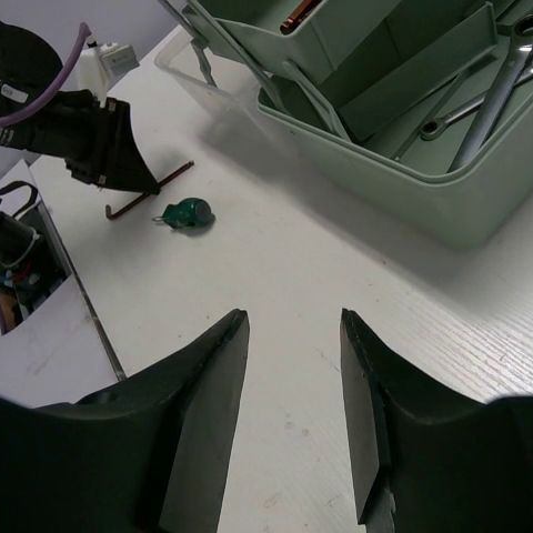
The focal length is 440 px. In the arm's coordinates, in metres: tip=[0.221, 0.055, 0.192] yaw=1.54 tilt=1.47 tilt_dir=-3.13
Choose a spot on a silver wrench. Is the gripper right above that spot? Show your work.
Silver wrench: at (531, 33)
Spot straight below the gripper: (414, 433)
Error right in the picture ≈ 0.158 m
Error up in the picture ≈ 0.338 m
Picture right, in the arm's axes = (cos(yaw), sin(yaw)) = (cos(1.54), sin(1.54)) = (0.031, 1.000)
Picture up, in the arm's axes = (-sin(yaw), cos(yaw)) = (-1.000, 0.031)
Move = error right × picture right + error up × picture up = 0.158 × (0.031, 1.000) + 0.338 × (-1.000, 0.031) = (-0.333, 0.168) m
Goal = tip + move = (0.221, 0.055) + (-0.333, 0.168) = (-0.112, 0.223) m
Length of the move = √((-0.333)² + 0.168²) = 0.373 m
Lined up (within 0.02 m)? 0.373 ≥ 0.02, so no
